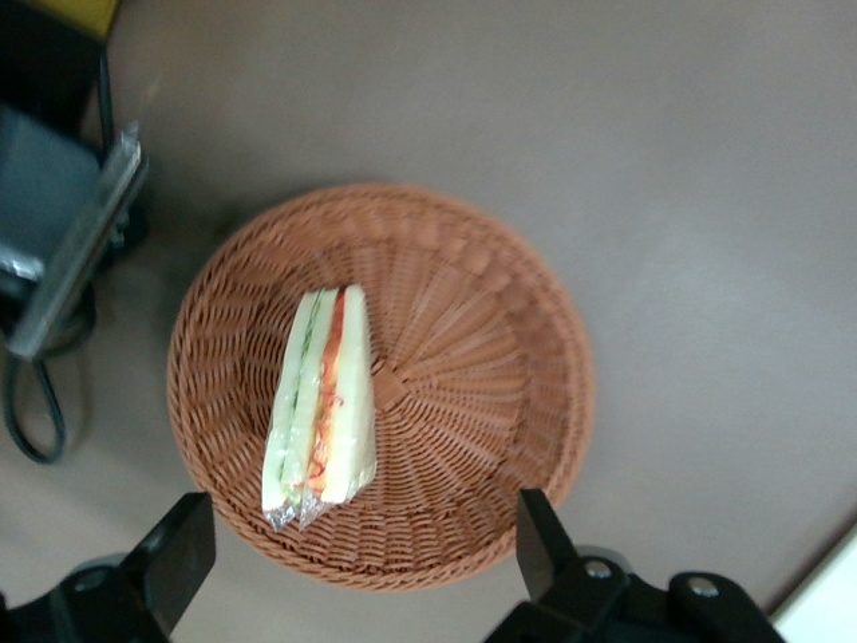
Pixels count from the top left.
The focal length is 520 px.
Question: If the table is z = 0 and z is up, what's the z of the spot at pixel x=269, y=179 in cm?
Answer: 0.0 cm

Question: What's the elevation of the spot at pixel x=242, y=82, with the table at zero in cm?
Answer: 0.0 cm

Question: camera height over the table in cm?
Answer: 39.0 cm

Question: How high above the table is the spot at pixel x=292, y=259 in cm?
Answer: 1.8 cm

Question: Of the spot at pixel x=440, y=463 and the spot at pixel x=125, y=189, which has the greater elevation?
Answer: the spot at pixel x=125, y=189

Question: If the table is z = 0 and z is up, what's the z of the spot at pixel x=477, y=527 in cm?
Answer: 3.8 cm

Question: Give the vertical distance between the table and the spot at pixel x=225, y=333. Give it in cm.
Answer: 2.7 cm

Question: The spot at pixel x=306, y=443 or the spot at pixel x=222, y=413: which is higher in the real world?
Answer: the spot at pixel x=306, y=443

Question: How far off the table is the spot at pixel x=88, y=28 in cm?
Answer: 2.6 cm

